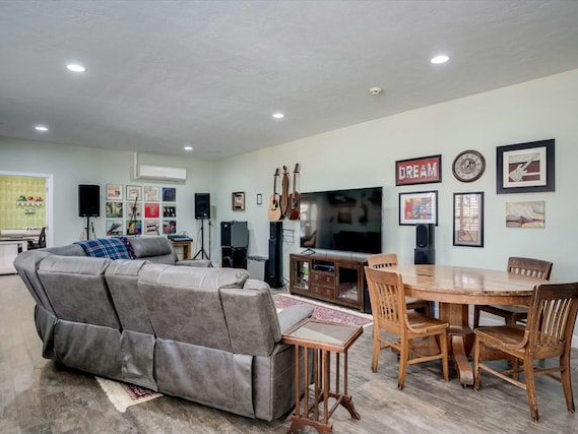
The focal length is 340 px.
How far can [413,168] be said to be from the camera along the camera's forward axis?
4226 mm

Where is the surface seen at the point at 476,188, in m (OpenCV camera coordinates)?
(2.03, -0.31, 3.71)

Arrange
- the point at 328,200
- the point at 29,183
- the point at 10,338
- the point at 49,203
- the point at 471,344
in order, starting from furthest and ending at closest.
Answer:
the point at 29,183 → the point at 49,203 → the point at 328,200 → the point at 10,338 → the point at 471,344

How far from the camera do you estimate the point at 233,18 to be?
7.34 ft

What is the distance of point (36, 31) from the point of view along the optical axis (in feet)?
7.72

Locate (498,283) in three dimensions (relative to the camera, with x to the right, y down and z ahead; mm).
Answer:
(1492, 471, 2456)

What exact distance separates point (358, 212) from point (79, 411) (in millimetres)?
3594

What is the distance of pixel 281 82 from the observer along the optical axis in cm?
334

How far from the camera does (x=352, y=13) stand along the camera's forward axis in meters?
2.20

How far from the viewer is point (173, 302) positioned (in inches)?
76.0

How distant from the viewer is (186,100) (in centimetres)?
382

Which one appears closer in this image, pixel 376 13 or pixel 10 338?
pixel 376 13

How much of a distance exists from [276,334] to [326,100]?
9.29 feet

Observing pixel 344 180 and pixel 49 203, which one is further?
pixel 49 203

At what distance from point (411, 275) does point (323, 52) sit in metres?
1.93

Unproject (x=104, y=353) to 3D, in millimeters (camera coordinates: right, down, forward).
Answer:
(-1293, 951, 2357)

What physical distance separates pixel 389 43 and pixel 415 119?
1.80 metres

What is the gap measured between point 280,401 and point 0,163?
6346mm

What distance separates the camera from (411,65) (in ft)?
9.77

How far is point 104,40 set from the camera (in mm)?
2483

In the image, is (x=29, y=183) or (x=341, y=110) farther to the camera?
(x=29, y=183)

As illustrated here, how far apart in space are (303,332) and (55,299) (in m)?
1.86

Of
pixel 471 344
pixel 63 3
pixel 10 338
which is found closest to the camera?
pixel 63 3
